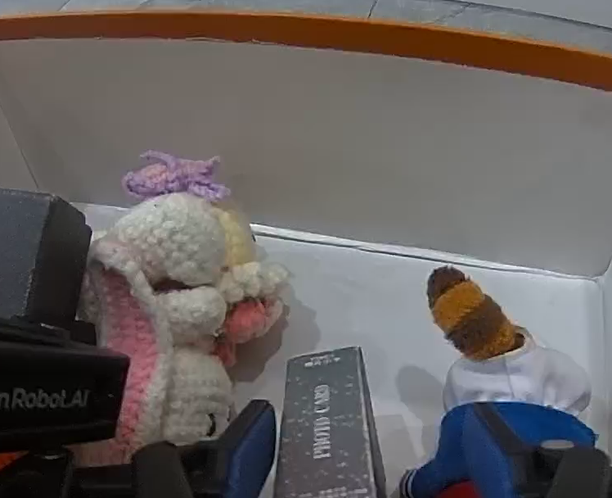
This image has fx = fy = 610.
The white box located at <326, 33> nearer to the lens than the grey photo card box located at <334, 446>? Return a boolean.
false
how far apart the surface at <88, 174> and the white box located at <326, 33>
0.149 m
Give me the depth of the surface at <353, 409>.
0.154 m
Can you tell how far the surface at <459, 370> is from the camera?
0.177 m
